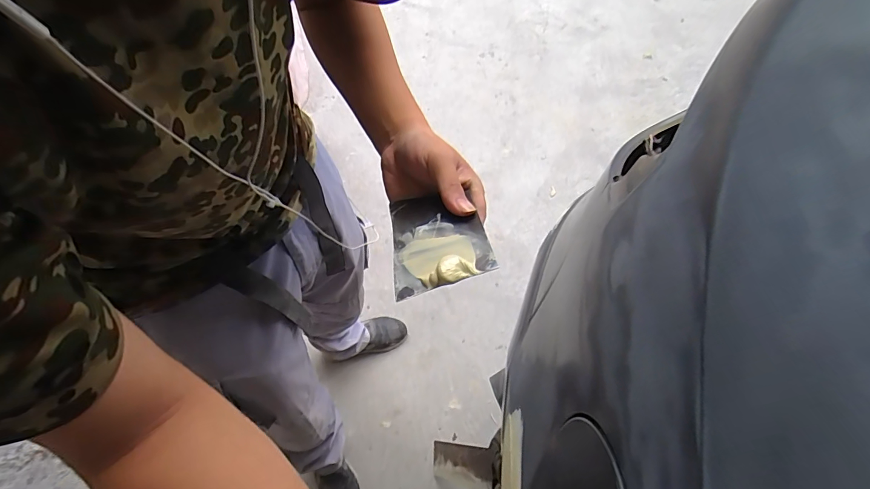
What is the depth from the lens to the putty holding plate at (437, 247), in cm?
32.0
